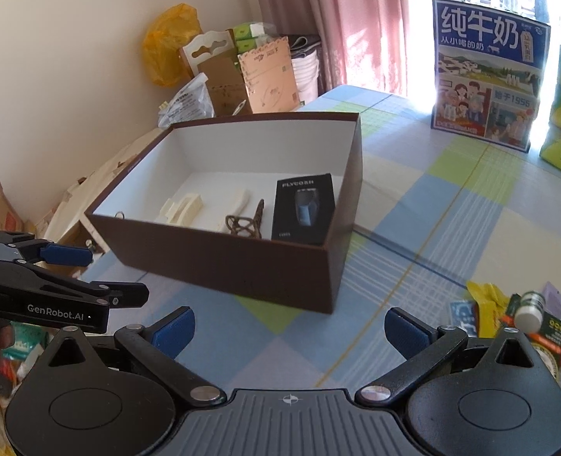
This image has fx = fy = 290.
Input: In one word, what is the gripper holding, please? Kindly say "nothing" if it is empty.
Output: Nothing
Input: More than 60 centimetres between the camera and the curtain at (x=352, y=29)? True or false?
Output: true
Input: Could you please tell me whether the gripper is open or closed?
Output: It is open
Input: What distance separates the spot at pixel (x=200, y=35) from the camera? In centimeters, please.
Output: 125.2
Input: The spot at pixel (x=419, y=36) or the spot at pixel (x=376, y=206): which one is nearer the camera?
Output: spot at pixel (x=376, y=206)
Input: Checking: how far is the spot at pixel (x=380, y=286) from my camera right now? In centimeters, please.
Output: 31.6
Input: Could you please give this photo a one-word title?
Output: Tabletop
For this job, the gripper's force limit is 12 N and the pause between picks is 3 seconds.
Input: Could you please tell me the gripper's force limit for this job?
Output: 12 N
